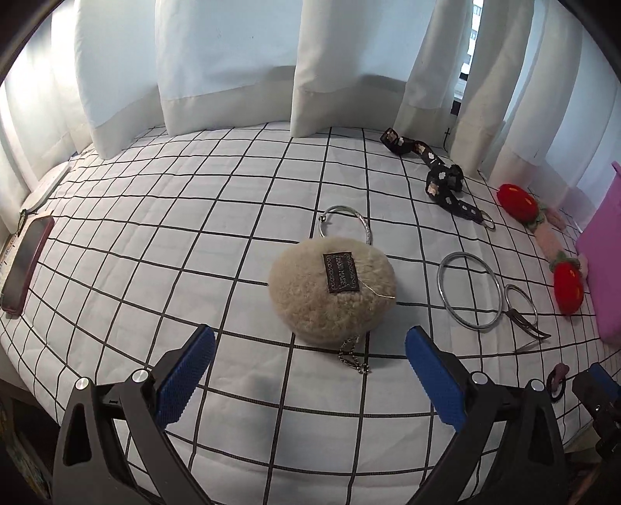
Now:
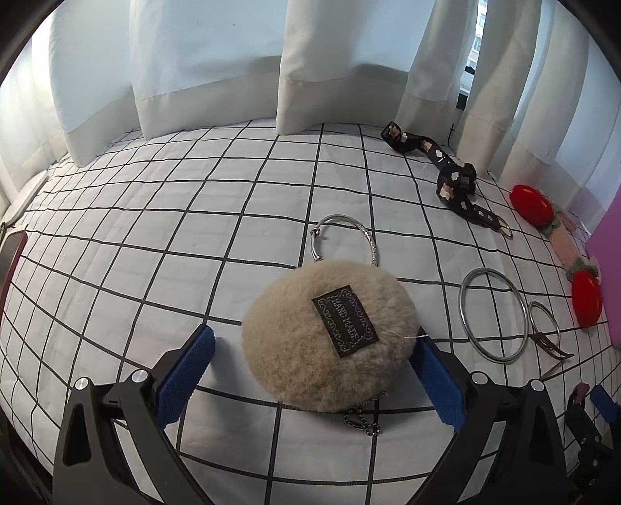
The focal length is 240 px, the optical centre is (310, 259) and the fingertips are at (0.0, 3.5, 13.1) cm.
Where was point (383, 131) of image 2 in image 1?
[382, 136]
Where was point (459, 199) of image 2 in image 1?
[444, 195]
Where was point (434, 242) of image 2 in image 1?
[419, 230]
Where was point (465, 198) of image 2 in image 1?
[450, 194]
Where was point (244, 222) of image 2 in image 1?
[265, 209]
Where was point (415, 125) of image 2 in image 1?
[411, 130]
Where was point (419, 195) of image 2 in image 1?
[410, 192]
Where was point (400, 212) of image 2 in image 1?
[392, 205]
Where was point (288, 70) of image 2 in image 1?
[301, 82]
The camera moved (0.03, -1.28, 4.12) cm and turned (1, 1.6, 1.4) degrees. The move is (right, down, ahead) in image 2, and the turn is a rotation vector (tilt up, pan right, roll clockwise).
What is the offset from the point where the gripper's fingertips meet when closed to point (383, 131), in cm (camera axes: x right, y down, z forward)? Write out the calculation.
In image 1: (382, 136)
Lens distortion: large, but it mostly cancels out here
With the camera's turn undone = (382, 136) rotated by (-1, -1.6, -1.4) degrees = (371, 141)
Disparity in x = 371 - 383 = -12 px
Pixels from centre = 371 - 310 = 61 px
Depth = (focal length * move right - pixels from centre * move ahead) / disparity = (240 * 0.03 - 61 * 4.12) / (-12) = (7.2 - 251.32) / (-12) = -244.12 / (-12) = 20.3 cm
Right of the camera: about 7.2 cm
Down from the camera: about -12.6 cm
From the fingertips = (right, down, depth) - fingertips = (7.2, -12.6, 20.3) - (0.0, 3.5, 13.1) = (7.2, -16.1, 7.2) cm
Between the fingers? no
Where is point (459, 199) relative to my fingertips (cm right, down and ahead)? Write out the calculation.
In image 1: (444, 195)
Lens distortion: too large to triangulate
Depth by eye: about 17.1 cm
Right of the camera: about 12.7 cm
Down from the camera: about -5.1 cm
From the fingertips = (right, down, depth) - fingertips = (12.7, -5.1, 17.1) - (0.0, 3.5, 13.1) = (12.7, -8.6, 4.0) cm
Between the fingers? no
